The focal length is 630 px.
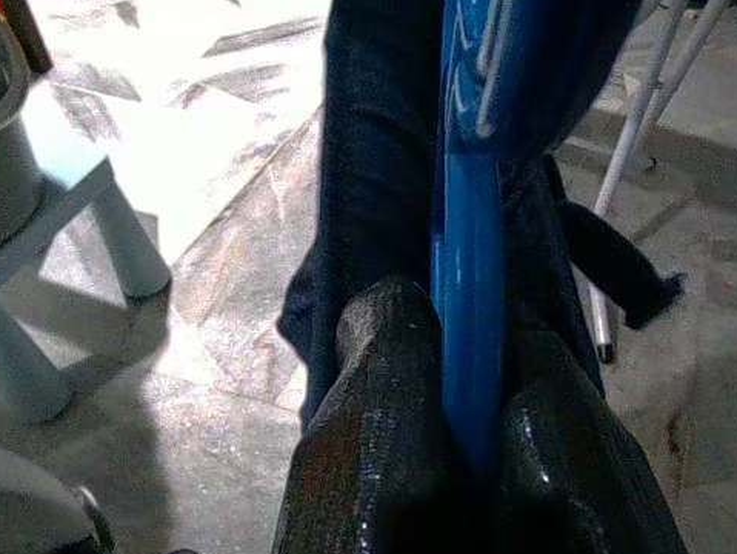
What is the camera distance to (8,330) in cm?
83.6

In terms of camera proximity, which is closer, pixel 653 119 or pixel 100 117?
pixel 653 119

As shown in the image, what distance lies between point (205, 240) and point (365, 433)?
1102mm

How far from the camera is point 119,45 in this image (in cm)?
147.8

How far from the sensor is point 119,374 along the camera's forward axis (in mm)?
971

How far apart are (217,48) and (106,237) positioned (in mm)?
689

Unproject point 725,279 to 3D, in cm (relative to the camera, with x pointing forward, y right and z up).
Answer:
(109.2, 64.1, -0.3)

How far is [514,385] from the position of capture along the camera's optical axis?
6.6cm

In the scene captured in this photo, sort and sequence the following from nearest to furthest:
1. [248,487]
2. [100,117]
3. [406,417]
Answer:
1. [406,417]
2. [248,487]
3. [100,117]

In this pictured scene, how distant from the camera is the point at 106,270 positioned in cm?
108.8

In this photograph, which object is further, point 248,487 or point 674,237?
point 674,237

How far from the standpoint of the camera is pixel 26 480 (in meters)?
0.438

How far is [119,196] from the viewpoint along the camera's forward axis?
943mm

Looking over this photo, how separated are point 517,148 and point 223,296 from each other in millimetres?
1015

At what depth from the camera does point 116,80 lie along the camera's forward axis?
1396 mm

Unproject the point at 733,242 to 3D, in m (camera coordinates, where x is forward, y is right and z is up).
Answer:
(1.145, 0.687, 0.066)

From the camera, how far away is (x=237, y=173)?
1.222 m

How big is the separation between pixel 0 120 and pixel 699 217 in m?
1.144

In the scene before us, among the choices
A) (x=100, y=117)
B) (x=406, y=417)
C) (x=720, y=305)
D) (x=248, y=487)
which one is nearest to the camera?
(x=406, y=417)

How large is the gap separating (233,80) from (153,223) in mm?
428

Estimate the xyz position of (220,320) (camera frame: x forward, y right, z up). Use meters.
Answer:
(1.022, -0.238, -0.070)

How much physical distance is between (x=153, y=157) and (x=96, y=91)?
259 millimetres

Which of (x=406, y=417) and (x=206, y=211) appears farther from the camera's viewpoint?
(x=206, y=211)
